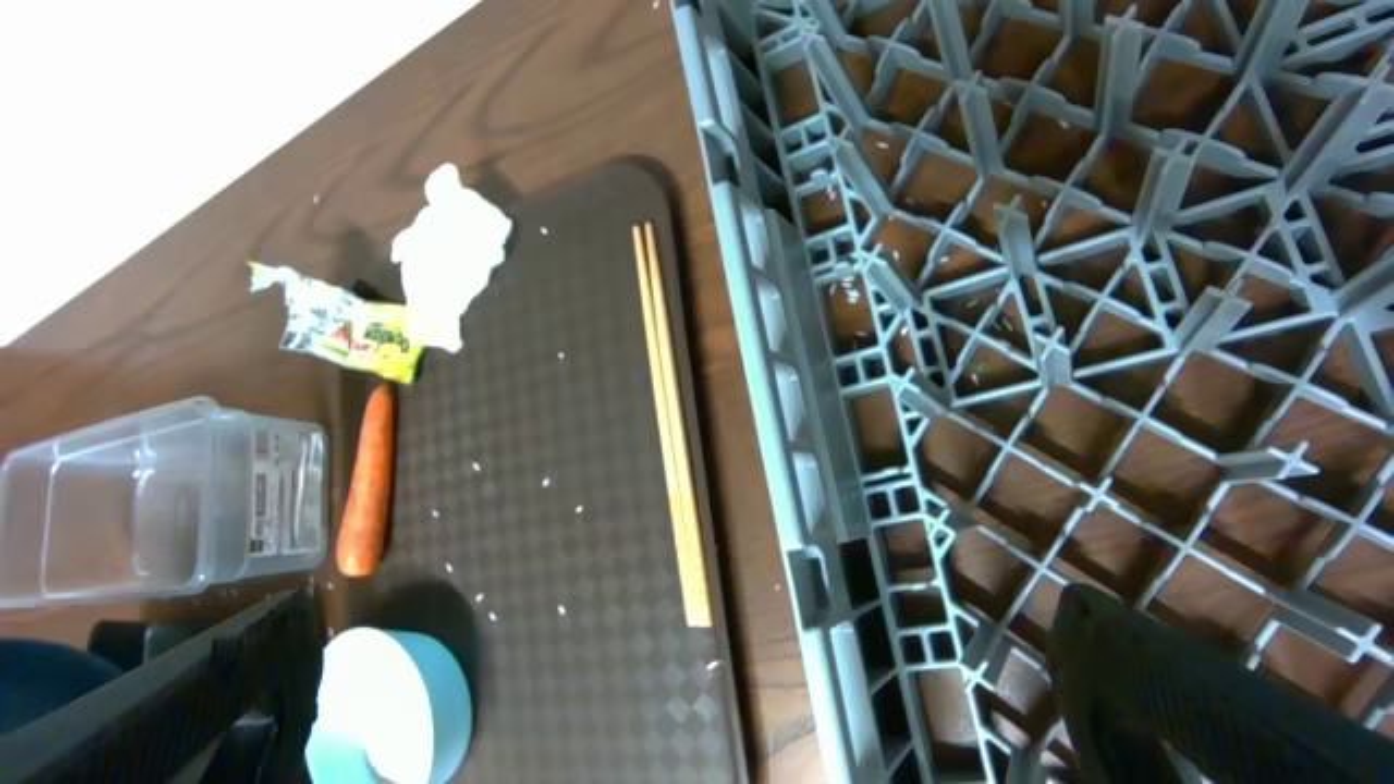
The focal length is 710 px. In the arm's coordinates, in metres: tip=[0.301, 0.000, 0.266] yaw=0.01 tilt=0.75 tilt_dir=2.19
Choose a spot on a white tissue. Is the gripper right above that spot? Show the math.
White tissue: at (447, 249)
Spot straight below the gripper: (964, 549)
Error right in the image ~ -0.324 m
Error up in the image ~ 0.195 m
Image right, in the arm's axes = (cos(yaw), sin(yaw)) = (cos(0.01), sin(0.01)) = (1.000, 0.010)
Image up, in the arm's axes = (-sin(yaw), cos(yaw)) = (-0.010, 1.000)
Move = error right * image right + error up * image up = -0.324 * (1.000, 0.010) + 0.195 * (-0.010, 1.000) = (-0.326, 0.192) m
Goal = tip + move = (0.301, 0.000) + (-0.326, 0.192) = (-0.025, 0.192) m
Length of the move = sqrt((-0.326)**2 + 0.192**2) = 0.378 m
Lined up (within 0.02 m)? 0.378 >= 0.02, so no
